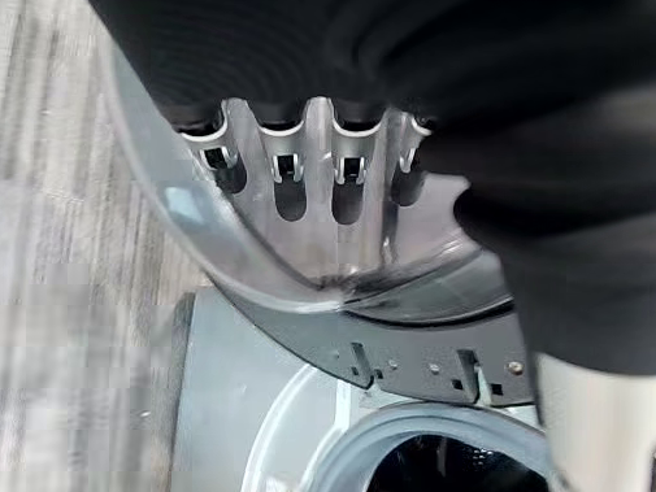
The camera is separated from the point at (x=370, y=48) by 7 centimetres.
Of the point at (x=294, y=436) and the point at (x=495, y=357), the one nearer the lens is the point at (x=495, y=357).
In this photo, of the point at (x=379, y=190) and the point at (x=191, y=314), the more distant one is the point at (x=191, y=314).
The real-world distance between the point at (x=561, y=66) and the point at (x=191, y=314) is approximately 63 centimetres.
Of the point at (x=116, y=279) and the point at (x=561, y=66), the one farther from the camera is the point at (x=116, y=279).
